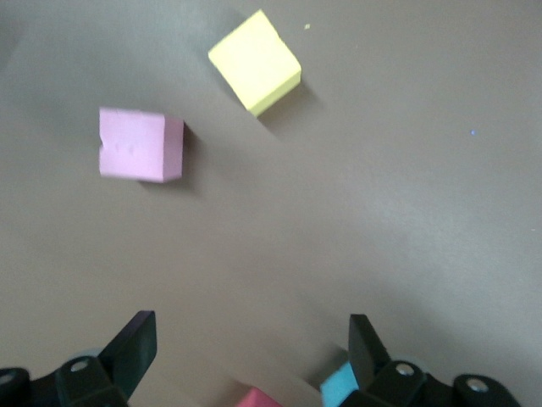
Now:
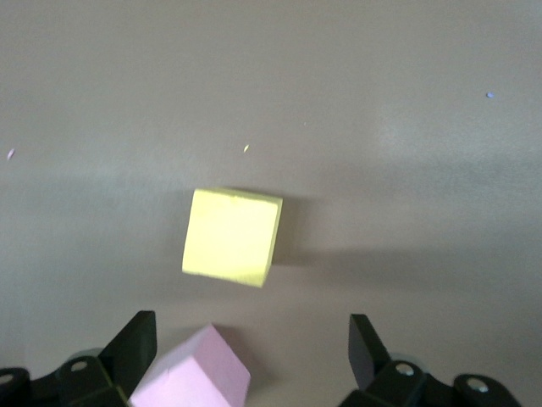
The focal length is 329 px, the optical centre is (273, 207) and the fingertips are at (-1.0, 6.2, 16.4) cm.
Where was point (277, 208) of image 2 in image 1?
[299, 69]
